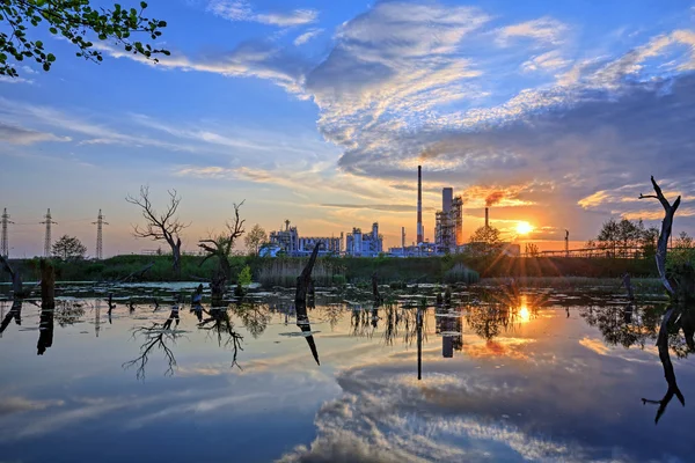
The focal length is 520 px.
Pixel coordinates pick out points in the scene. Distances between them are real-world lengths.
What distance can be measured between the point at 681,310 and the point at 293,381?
60.4 ft

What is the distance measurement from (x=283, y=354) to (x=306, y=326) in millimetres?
4594

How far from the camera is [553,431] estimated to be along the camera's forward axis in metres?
6.78

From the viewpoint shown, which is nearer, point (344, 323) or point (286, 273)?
point (344, 323)

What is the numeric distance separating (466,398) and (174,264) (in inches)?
1752

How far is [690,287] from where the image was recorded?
23.6m

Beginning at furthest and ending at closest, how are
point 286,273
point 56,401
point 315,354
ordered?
point 286,273 → point 315,354 → point 56,401

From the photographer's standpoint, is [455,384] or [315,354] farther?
[315,354]

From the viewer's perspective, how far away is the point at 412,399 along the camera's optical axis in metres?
8.15

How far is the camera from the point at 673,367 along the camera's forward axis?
1059 centimetres

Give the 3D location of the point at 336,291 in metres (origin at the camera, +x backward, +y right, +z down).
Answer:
(-33.72, -0.71, 3.85)

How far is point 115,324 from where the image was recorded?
17.1 m

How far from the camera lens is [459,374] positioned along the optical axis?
9859mm

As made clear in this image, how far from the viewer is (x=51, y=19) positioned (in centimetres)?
834

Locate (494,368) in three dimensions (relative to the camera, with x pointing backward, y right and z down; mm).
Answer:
(-10367, 2910, 2726)

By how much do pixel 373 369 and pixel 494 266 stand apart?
48057 mm

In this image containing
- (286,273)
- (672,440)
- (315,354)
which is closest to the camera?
(672,440)

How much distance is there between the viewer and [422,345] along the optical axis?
13.0 metres

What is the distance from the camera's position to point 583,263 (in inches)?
2347

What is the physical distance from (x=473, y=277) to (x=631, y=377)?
38987 millimetres

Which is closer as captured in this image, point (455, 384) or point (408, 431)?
point (408, 431)

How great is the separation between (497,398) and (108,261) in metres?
58.1

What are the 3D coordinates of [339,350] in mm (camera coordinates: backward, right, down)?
(-12453, -180, 2832)
